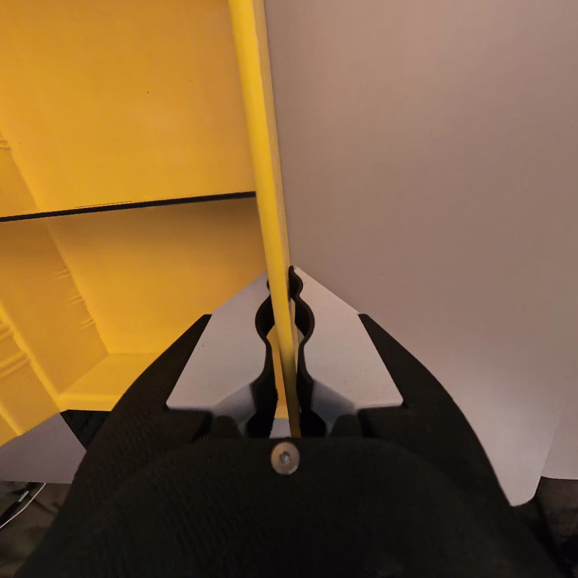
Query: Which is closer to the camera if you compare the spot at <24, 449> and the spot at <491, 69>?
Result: the spot at <491, 69>
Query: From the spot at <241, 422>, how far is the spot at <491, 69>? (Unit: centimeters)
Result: 19.9 cm
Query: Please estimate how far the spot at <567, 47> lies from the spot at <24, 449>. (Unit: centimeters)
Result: 64.1 cm
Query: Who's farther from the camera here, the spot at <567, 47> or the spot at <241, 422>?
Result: the spot at <567, 47>
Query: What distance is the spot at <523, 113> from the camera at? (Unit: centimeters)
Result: 12.9 cm
